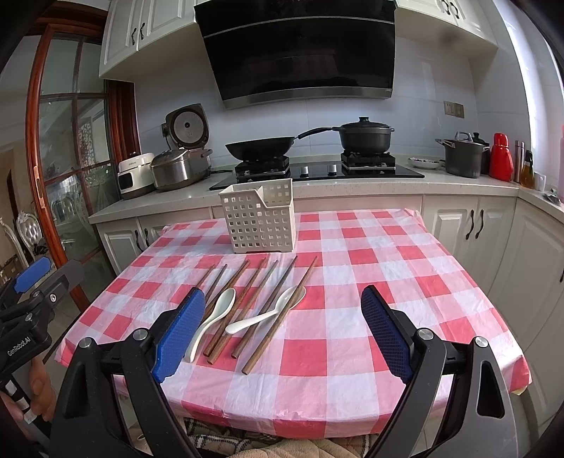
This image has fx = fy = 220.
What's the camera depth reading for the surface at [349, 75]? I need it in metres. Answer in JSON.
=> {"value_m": 0.829}
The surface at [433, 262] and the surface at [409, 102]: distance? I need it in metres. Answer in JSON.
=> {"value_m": 1.098}
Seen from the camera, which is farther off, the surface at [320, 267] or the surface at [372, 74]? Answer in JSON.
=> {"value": "surface at [372, 74]"}
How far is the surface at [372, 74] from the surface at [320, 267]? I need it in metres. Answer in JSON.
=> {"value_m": 1.006}
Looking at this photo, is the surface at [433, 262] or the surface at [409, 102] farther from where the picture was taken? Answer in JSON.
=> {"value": "surface at [409, 102]"}
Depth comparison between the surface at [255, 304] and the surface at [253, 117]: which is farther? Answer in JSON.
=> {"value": "surface at [253, 117]"}
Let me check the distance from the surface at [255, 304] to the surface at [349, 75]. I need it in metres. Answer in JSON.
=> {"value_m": 1.079}
